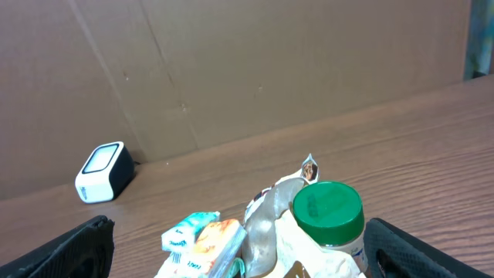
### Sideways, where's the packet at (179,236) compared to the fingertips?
Close to 8.2 cm left.

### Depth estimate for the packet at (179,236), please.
31.0 cm or so.

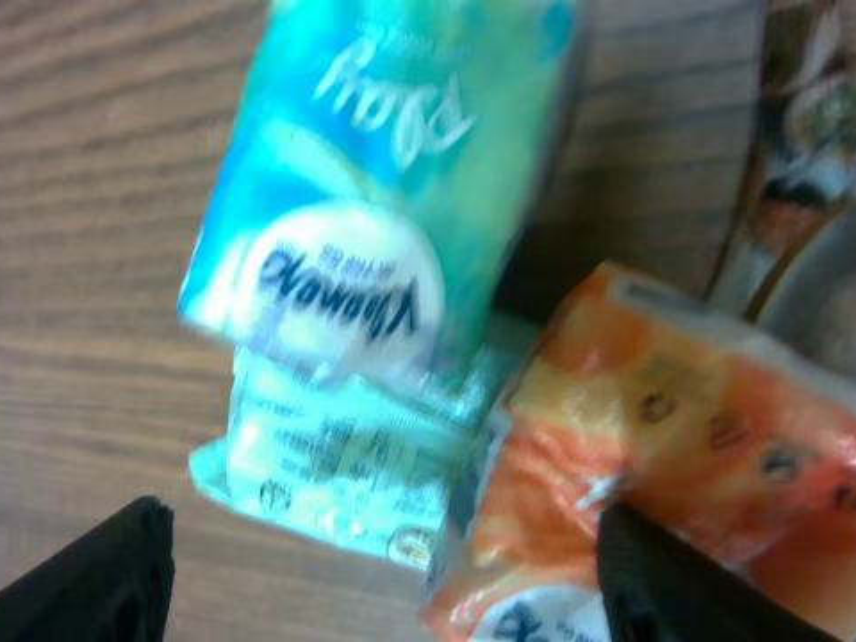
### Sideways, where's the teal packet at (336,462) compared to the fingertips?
Close to 1.5 cm left.

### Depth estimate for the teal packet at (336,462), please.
13.3 cm or so.

